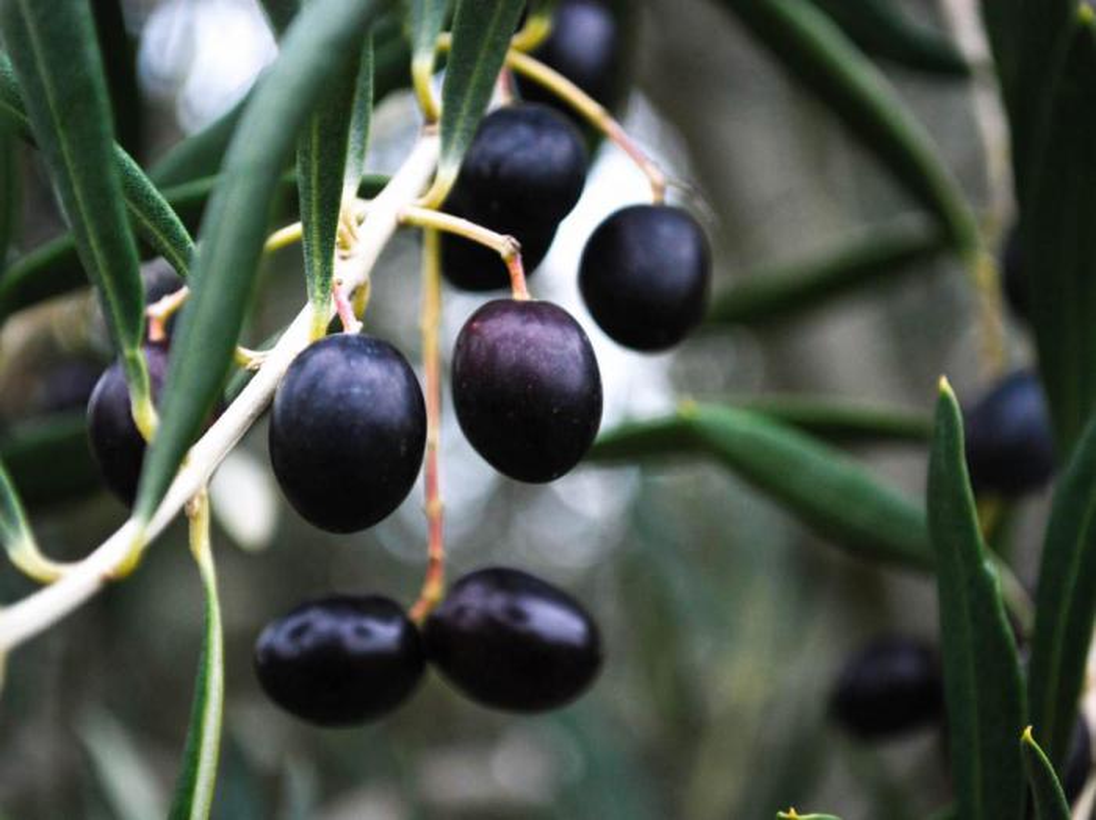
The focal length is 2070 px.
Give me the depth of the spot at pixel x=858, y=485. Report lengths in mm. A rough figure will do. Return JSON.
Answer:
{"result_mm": 248}
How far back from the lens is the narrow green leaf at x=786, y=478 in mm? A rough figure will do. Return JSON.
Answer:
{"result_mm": 243}
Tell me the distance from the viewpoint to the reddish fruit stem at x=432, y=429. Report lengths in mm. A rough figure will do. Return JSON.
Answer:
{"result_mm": 212}
